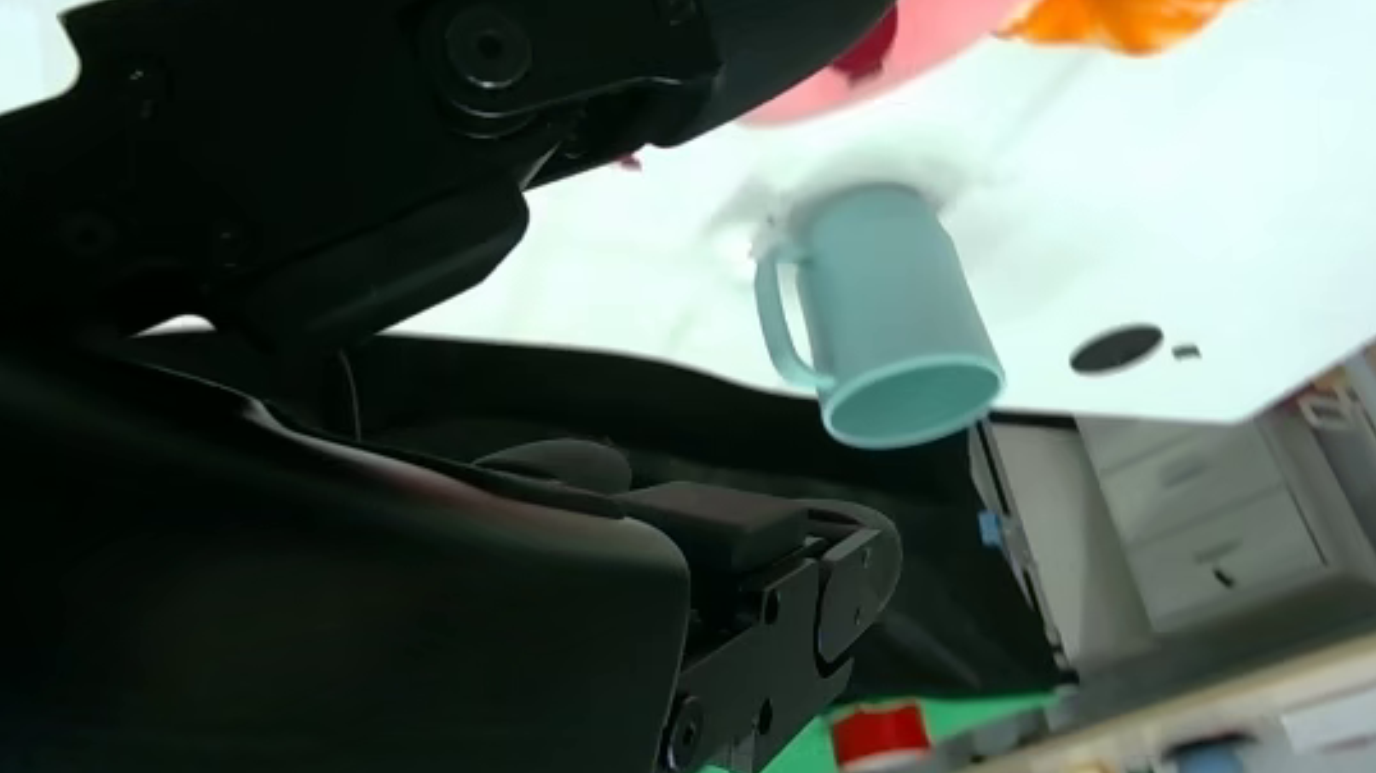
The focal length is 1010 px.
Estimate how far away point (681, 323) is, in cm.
52.4
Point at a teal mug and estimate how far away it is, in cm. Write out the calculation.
Location: (906, 369)
Endpoints: (824, 201), (918, 444)
Size in pixels = sqrt((918 - 824)**2 + (444 - 201)**2) = 261 px
Physical size ~ 11.6 cm
Distance from the camera = focal length * physical size / size in pixels = 1010 * 11.6 / 261 = 44.9 cm
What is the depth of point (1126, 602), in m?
2.06
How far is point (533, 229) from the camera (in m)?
0.44
